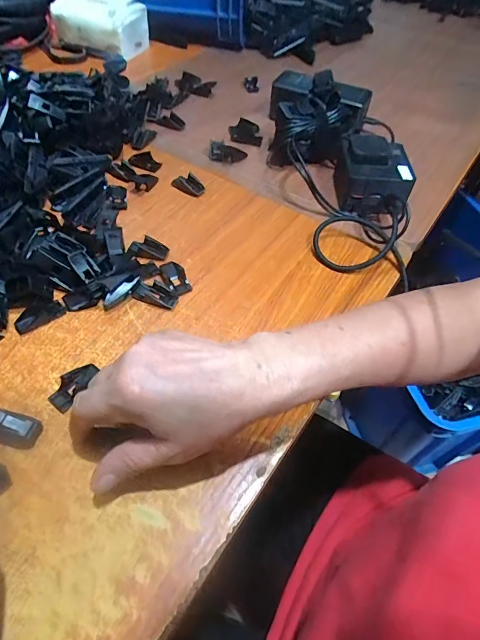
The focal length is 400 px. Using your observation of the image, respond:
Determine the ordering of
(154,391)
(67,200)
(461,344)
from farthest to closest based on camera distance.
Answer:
(67,200), (461,344), (154,391)

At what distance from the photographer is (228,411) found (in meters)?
0.241

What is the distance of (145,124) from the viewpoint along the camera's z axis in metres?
0.564

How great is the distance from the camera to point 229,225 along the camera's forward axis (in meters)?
0.438

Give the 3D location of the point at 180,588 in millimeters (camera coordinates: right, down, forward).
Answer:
(-36, 162, 242)

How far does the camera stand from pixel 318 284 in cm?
39.1

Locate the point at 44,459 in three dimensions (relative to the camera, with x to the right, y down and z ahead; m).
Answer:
(-0.140, 0.099, 0.286)

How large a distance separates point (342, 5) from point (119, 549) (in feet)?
3.245

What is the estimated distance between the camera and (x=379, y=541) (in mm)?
291

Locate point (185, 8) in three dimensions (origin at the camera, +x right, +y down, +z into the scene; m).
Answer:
(-0.096, -0.551, 0.711)

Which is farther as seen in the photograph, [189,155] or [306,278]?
[189,155]

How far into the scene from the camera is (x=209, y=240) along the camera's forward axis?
426 mm

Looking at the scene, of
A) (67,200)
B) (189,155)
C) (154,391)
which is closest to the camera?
(154,391)

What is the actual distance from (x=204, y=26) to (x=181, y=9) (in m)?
0.047

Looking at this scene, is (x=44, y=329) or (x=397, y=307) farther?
(x=44, y=329)

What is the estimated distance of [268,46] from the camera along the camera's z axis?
0.756 metres

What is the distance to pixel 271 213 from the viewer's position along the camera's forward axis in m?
0.456

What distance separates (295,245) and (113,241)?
0.604 ft

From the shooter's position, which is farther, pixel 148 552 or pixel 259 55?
pixel 259 55

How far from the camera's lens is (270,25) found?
29.73 inches

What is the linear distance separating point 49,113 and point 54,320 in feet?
0.924

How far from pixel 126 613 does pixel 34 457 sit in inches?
4.76

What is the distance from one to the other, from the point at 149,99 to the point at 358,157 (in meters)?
0.327
